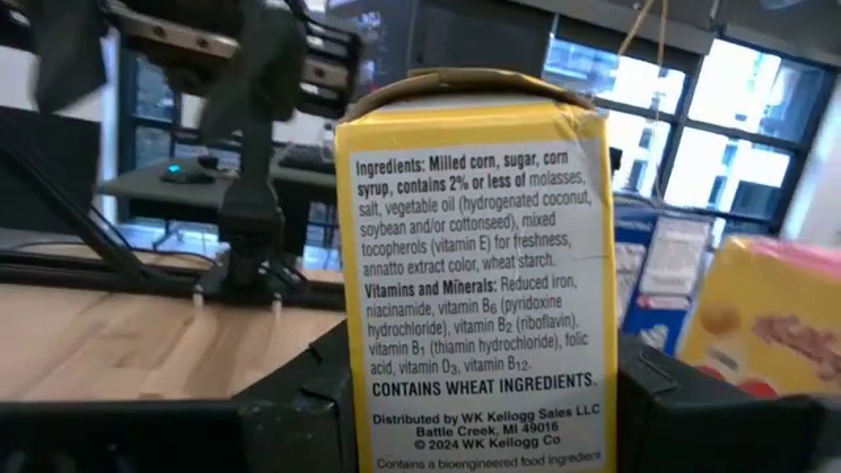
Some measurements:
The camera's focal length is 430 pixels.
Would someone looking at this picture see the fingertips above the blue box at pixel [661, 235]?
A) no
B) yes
A
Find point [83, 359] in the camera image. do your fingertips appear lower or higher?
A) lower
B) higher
B
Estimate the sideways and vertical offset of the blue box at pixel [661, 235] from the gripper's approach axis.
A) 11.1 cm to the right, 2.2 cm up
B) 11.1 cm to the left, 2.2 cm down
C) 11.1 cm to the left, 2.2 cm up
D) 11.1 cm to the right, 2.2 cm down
D
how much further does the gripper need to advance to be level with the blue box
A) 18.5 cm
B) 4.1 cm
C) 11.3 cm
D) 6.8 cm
C
